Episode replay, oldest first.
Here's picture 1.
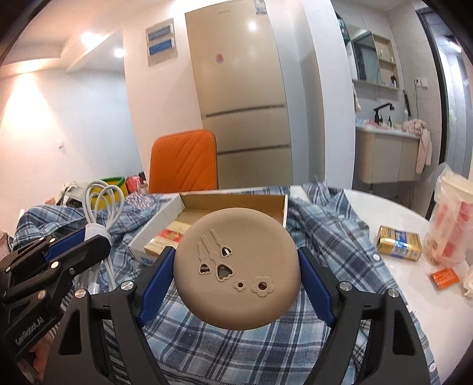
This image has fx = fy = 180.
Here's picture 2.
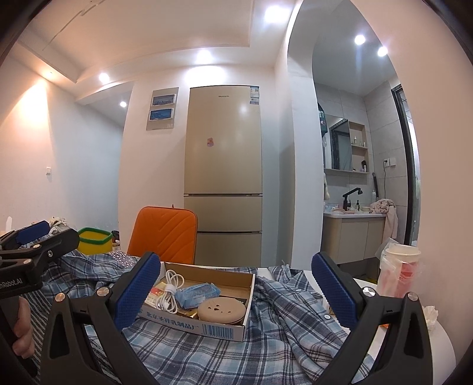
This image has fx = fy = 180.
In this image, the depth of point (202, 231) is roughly 117.0 centimetres.
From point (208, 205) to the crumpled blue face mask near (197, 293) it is 89.0 centimetres.
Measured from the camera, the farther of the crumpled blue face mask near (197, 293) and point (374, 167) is point (374, 167).
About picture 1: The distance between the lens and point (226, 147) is 107.3 centimetres.
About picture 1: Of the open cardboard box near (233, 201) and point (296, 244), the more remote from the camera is the open cardboard box near (233, 201).
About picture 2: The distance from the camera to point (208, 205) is 116.7 centimetres.
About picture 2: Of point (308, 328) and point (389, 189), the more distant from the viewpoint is point (389, 189).
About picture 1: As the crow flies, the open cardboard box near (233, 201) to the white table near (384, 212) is 33.7 centimetres.
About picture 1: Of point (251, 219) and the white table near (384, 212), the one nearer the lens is point (251, 219).
